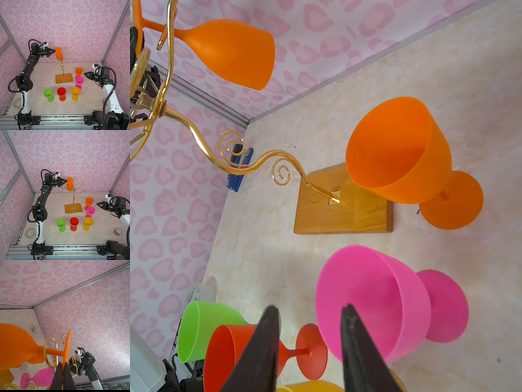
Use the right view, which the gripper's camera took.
<question>What's the camera's distance to the hot-pink goblet at (372, 301)?</question>
<answer>Its depth is about 24.2 centimetres.</answer>
<question>Is the hot-pink goblet at (372, 301) rightward of where the gripper currently is? Write 1 for yes and 0 for no.</question>
<answer>1</answer>
